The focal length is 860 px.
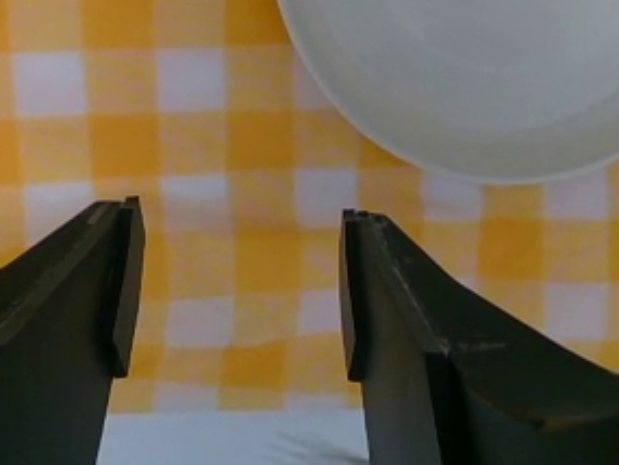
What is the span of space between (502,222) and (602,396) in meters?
0.290

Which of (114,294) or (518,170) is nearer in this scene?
(114,294)

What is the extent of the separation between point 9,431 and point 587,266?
0.311m

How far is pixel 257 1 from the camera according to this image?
0.310 meters

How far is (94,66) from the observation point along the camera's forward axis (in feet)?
1.010

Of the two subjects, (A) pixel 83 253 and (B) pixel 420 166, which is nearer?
(A) pixel 83 253

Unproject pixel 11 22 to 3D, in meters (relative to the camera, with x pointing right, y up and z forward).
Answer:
(-0.107, 0.075, 0.296)

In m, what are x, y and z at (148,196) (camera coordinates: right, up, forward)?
(-0.062, 0.014, 0.329)

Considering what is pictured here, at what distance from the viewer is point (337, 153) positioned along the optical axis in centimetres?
33.7

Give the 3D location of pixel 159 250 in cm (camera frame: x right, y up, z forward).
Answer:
(-5.7, -0.6, 32.4)

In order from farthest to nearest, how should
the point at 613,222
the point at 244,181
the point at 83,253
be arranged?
the point at 613,222, the point at 244,181, the point at 83,253

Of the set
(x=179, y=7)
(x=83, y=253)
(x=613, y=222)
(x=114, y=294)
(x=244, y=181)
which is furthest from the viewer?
(x=613, y=222)

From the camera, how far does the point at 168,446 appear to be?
1.240 feet

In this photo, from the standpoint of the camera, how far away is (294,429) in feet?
1.268

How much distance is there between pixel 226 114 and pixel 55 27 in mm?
71

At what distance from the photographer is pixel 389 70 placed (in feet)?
1.072

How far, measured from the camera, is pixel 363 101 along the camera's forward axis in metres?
0.323

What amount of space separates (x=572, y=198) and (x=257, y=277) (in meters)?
0.134

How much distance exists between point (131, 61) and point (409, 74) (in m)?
0.107

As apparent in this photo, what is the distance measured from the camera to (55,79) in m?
0.307

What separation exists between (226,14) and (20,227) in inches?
4.42

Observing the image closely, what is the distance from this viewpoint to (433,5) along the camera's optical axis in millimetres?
323

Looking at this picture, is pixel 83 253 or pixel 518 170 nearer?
pixel 83 253
